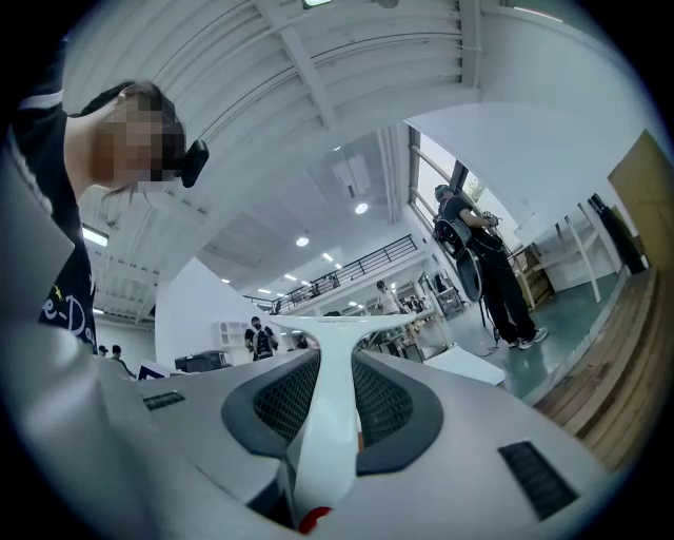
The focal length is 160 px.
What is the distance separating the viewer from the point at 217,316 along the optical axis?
130.46 inches

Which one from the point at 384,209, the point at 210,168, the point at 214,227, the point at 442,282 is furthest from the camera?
the point at 384,209

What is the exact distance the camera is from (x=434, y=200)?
4.097 metres

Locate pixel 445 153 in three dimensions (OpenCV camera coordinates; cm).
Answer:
(234.5, -246.6, 258.2)

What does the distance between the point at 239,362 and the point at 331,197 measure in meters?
5.935

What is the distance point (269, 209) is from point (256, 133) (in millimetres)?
4582

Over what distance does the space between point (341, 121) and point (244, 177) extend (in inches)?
44.73

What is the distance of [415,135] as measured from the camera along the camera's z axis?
10.454 ft

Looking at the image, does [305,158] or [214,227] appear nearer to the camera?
[305,158]

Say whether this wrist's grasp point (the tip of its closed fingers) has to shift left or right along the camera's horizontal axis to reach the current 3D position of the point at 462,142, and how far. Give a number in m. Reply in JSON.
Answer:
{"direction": "right", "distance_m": 1.992}

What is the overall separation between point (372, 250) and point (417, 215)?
248.9 cm

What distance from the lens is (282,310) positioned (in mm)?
7774

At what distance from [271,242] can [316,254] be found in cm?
218.8

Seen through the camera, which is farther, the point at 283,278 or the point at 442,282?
the point at 283,278

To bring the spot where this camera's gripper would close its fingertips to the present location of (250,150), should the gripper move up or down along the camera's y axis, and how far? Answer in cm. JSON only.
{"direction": "up", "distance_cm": 122.9}

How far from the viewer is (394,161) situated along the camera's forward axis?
4188 millimetres

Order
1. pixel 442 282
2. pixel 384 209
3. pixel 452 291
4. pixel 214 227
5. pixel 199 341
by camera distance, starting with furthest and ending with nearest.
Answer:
pixel 384 209
pixel 442 282
pixel 452 291
pixel 199 341
pixel 214 227

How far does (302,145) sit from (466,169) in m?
3.024

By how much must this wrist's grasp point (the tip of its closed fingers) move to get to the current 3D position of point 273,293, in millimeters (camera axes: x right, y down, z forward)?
(-3488, 1372, 8108)

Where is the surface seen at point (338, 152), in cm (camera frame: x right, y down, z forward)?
(3.4, -346.3, 415.2)

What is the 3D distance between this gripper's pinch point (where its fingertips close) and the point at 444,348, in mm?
1127

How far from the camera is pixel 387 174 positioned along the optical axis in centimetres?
463.3

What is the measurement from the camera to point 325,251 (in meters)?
7.514

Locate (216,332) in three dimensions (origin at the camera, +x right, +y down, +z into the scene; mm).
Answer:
(-2820, 1519, 3012)

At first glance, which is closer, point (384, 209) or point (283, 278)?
point (384, 209)

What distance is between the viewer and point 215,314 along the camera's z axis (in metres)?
3.272

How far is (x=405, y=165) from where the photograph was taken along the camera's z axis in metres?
4.252
